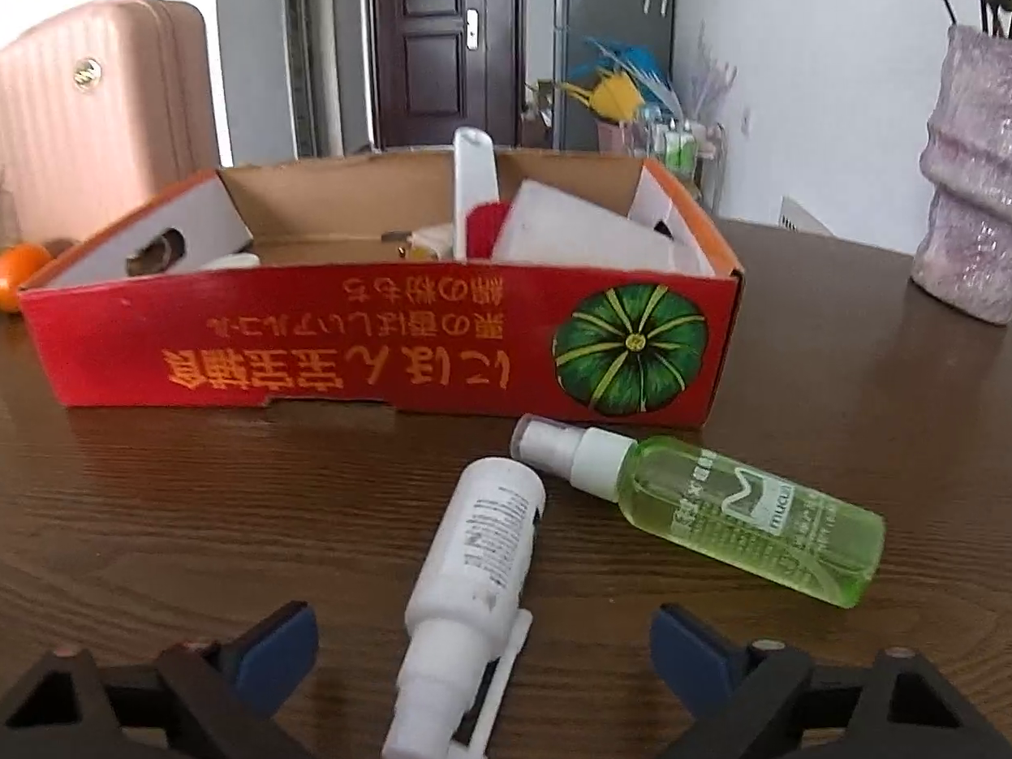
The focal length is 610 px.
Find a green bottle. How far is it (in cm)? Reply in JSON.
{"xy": [794, 536], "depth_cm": 16.4}
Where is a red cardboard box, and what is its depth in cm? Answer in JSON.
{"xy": [333, 316], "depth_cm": 22.2}
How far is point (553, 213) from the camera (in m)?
0.227
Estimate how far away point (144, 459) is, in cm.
23.5
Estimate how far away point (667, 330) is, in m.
0.214
